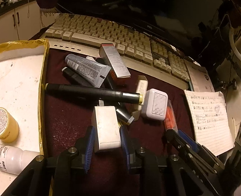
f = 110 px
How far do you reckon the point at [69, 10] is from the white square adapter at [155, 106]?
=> ~0.357 meters.
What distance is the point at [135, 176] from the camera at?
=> ~0.126 meters.
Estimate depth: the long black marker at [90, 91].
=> ~0.143 meters.
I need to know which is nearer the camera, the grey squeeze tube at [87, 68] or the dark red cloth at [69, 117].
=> The dark red cloth.
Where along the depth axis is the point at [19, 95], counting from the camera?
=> ~0.123 meters.
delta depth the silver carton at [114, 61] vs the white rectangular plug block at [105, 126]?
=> ~0.084 meters.
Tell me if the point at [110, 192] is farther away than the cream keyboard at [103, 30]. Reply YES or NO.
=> NO.
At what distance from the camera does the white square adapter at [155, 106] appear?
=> ~0.167 meters.
